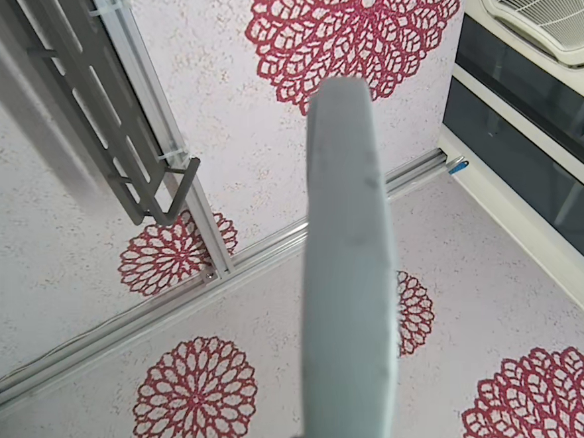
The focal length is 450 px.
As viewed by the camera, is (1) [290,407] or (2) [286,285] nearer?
(1) [290,407]

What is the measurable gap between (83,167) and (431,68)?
0.588m

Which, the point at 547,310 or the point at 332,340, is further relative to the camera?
the point at 547,310

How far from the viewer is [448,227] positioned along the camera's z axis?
903 mm

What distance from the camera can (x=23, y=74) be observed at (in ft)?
1.678

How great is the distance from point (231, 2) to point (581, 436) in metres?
0.780

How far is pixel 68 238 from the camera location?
0.690 metres

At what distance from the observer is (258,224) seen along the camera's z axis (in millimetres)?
869

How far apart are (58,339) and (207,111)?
47.4 cm

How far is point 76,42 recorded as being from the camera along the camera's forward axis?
457 mm

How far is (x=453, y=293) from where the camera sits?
2.690ft

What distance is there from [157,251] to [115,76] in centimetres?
34.6

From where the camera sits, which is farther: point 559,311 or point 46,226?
point 559,311

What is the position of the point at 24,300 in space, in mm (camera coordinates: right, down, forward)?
(-402, 116, 732)

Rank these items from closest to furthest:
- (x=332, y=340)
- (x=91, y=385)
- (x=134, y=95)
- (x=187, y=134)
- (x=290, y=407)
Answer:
(x=332, y=340) → (x=134, y=95) → (x=187, y=134) → (x=290, y=407) → (x=91, y=385)

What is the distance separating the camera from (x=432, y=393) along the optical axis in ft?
2.395

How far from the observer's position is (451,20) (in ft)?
2.388

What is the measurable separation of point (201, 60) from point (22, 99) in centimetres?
20.3

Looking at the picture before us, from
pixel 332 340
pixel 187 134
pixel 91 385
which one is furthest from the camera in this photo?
pixel 91 385

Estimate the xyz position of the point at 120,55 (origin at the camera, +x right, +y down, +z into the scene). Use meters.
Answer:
(-0.184, -0.168, 0.505)

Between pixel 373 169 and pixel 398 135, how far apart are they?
2.798ft

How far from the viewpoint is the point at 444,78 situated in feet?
2.712

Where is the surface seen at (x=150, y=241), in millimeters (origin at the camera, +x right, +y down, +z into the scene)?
(-230, 34, 771)
